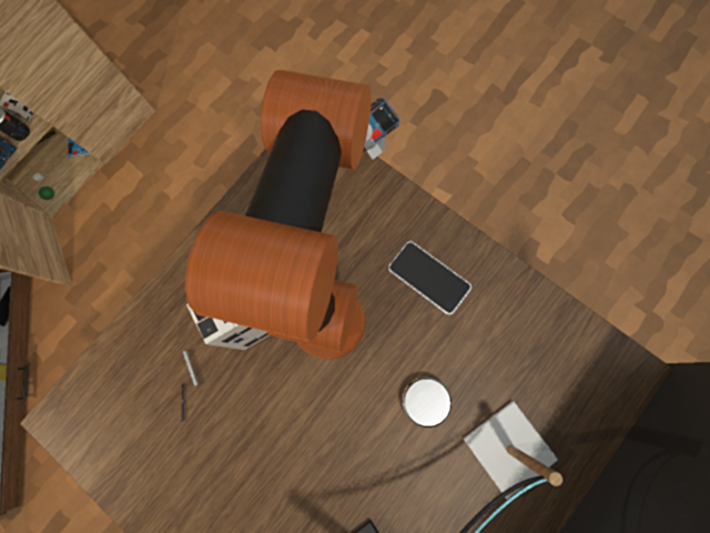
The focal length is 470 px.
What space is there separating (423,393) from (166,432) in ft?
1.57

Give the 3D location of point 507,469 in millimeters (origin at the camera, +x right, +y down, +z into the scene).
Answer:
(261, 347, 801)

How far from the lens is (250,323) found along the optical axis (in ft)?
1.40

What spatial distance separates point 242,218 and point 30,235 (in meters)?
1.75

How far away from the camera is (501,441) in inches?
31.95

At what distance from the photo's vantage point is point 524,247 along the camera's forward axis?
5.907ft

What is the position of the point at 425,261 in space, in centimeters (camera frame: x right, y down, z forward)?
(13.5, -1.0, 89.9)

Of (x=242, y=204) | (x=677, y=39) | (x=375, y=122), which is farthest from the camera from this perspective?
(x=677, y=39)

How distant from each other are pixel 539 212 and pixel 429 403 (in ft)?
4.11

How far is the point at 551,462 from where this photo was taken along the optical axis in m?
0.80

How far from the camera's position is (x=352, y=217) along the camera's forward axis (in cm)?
93.9

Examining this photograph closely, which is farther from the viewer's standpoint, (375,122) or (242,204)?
(242,204)

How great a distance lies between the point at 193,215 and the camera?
193.6 centimetres

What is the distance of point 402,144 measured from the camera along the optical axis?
193.3 centimetres

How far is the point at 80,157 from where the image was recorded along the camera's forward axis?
79.65 inches

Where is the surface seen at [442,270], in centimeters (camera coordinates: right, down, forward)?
(16.6, 0.7, 89.2)

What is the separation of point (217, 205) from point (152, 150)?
1.26m

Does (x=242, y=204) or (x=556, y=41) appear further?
(x=556, y=41)

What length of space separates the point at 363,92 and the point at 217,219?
23.8cm

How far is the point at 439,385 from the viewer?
32.31 inches

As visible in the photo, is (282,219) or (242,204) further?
(242,204)

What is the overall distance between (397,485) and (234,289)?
583 mm

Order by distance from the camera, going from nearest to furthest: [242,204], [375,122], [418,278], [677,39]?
[375,122] → [418,278] → [242,204] → [677,39]
